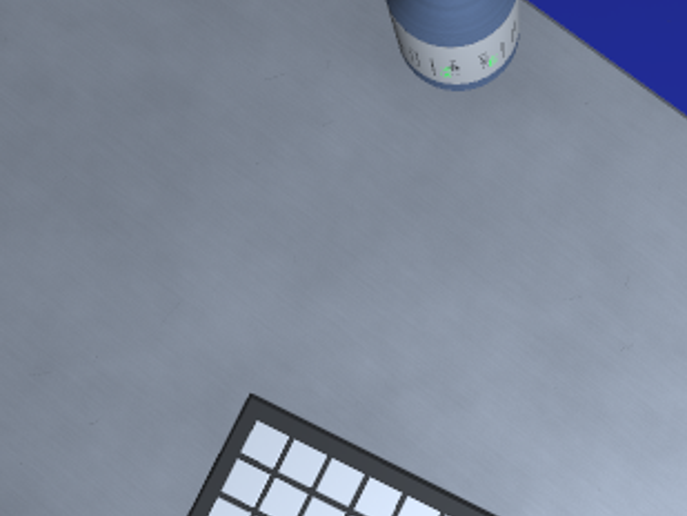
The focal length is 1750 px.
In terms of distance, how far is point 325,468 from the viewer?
795 millimetres

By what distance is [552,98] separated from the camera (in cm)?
82.0

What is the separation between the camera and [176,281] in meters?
0.827

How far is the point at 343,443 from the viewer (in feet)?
2.610

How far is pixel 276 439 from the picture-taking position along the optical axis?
0.796 m
